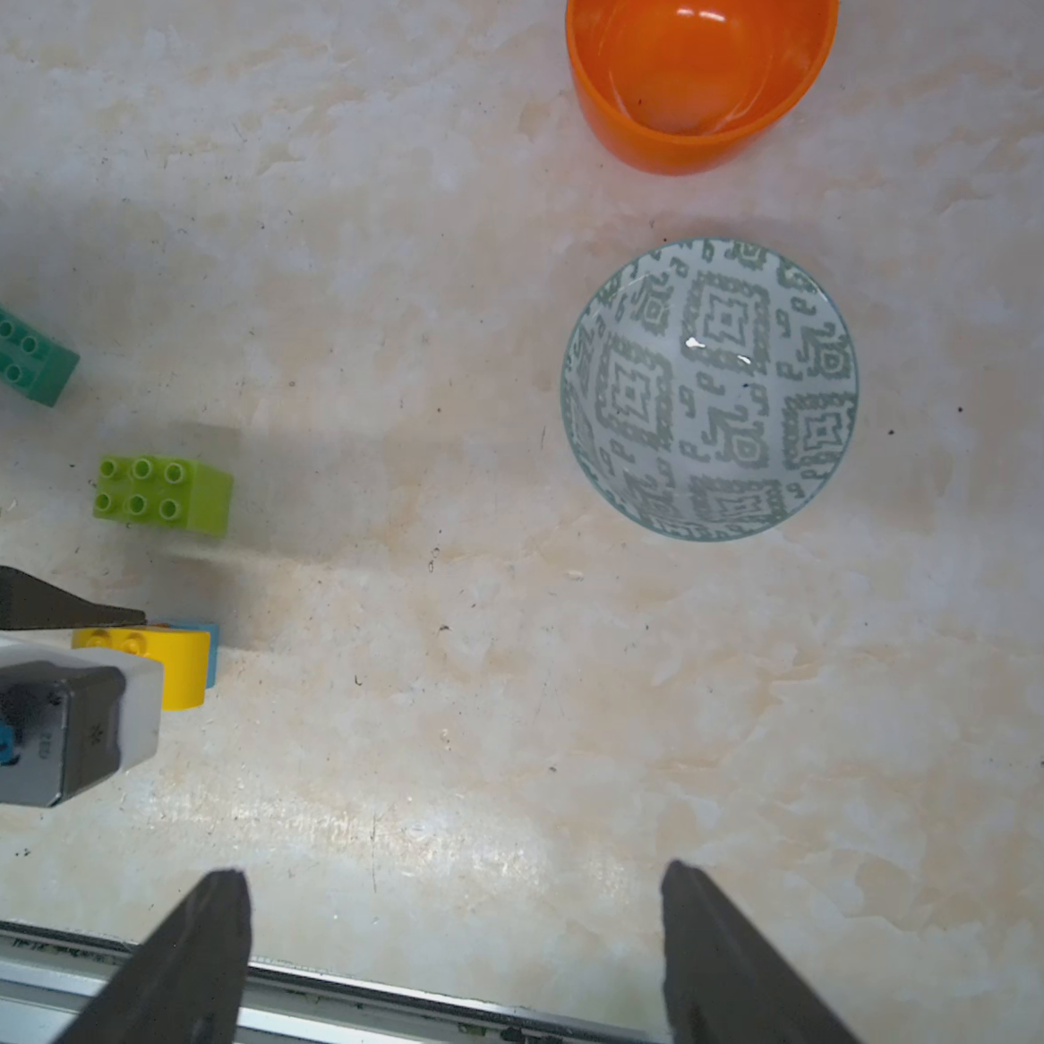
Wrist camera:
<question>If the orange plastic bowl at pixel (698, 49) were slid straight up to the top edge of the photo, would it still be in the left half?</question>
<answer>no</answer>
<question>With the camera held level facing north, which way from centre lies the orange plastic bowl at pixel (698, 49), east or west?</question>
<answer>east</answer>
